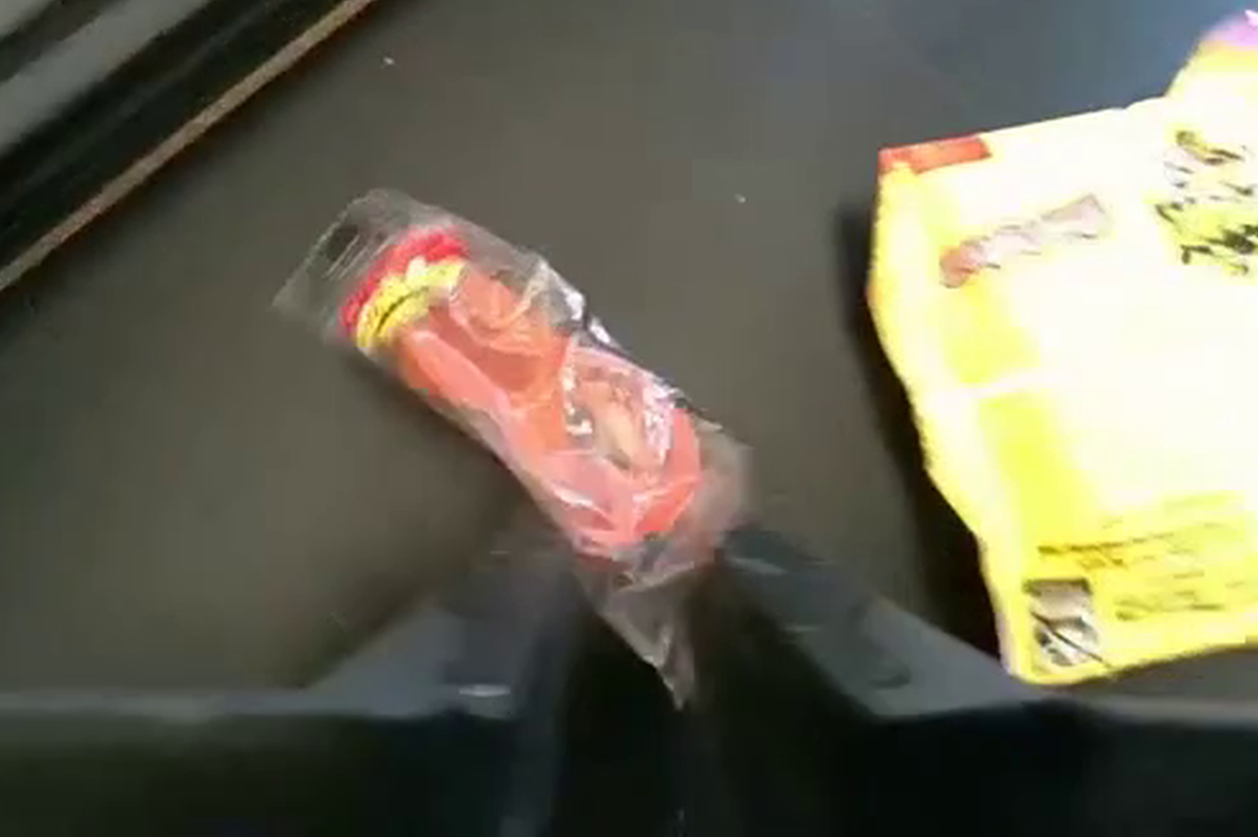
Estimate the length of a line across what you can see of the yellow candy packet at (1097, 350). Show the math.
Physical span ≈ 8.0 cm
Opposite edges: (1097, 113), (1097, 677)
Span in the image = 677 - 113 = 564 px
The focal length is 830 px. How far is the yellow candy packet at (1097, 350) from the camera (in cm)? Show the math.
Depth = focal length * physical span / span in the image = 830 * 8.0 / 564 = 11.8 cm
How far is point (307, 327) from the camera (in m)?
0.12
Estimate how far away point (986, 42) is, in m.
0.14
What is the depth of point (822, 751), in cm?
6.2
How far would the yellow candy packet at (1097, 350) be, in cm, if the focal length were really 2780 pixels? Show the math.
Depth = focal length * physical span / span in the image = 2780 * 8.0 / 564 = 39.4 cm
